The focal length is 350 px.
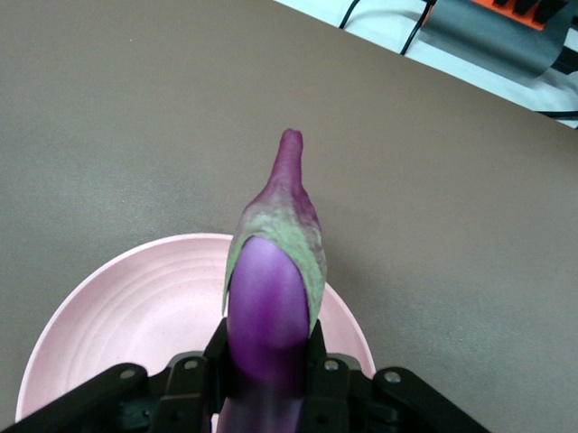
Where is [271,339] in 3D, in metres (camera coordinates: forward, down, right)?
(0.118, 0.040, -0.007)

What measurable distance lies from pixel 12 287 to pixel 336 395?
22.4 centimetres

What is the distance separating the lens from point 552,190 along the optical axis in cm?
24.9

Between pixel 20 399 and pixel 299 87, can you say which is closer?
pixel 20 399

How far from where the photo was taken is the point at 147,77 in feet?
0.79

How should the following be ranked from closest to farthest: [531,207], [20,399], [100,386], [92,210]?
[100,386], [20,399], [92,210], [531,207]

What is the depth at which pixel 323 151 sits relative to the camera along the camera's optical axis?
9.52 inches

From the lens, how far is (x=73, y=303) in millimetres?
196

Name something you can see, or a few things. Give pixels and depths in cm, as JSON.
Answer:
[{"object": "eggplant", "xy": [271, 298], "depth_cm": 11.6}, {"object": "pink plate", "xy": [135, 308], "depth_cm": 21.4}]

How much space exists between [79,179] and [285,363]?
7.51 inches

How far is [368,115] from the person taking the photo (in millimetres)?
247

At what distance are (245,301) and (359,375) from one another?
48 millimetres

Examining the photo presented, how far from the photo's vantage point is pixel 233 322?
12.6 cm

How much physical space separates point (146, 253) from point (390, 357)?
0.17 metres

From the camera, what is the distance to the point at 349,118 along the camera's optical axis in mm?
246

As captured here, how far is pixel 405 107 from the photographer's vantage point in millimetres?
250

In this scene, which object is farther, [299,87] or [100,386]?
[299,87]

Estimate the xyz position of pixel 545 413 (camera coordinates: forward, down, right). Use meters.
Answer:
(0.229, 0.128, 0.167)
